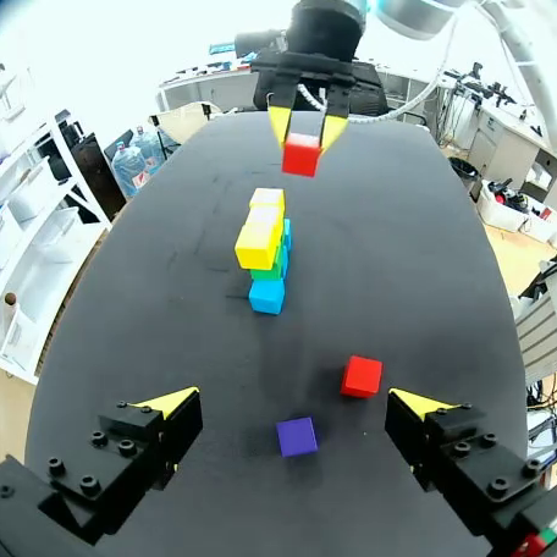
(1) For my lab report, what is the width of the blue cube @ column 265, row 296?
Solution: Best guess: 3.6 cm.
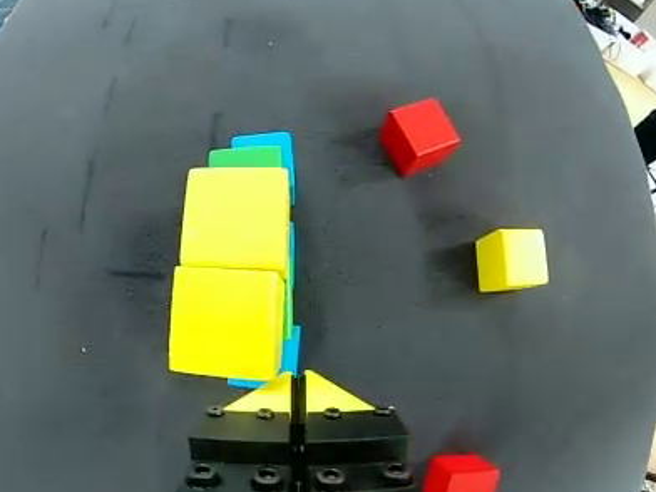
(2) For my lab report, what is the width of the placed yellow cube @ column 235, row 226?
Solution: Best guess: 3.1 cm.
